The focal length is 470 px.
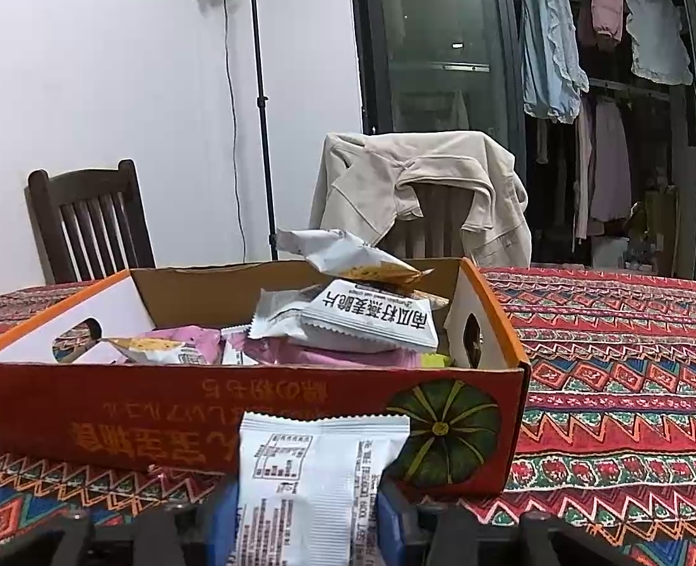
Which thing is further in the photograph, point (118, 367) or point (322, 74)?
point (322, 74)

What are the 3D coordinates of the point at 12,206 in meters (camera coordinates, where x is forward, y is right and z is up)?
(0.770, -0.664, 0.190)

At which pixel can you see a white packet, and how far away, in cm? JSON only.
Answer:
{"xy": [306, 511], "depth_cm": 11.8}

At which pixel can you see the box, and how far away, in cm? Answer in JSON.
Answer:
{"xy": [179, 410], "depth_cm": 21.1}

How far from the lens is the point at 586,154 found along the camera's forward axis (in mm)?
2811

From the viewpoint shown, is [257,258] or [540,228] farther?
[540,228]

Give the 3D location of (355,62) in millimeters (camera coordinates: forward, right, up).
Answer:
(1837, 49, 939)

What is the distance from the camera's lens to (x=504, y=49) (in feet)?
5.915

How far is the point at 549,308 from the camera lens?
0.492 metres

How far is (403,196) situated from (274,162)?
83.1cm

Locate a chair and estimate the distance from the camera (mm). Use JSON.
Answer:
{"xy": [90, 220], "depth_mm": 991}

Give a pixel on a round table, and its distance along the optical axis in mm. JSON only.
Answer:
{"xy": [652, 373], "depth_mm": 330}

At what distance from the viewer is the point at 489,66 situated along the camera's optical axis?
190.4 centimetres

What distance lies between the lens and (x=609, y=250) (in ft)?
10.817

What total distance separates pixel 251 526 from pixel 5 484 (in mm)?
212

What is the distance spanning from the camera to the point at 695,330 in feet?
1.399

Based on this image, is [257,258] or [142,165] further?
[257,258]

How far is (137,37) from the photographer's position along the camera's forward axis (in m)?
1.211

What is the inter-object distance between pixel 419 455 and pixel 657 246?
399.5 centimetres

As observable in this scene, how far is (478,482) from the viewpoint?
0.207 metres

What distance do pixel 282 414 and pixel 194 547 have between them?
0.420ft
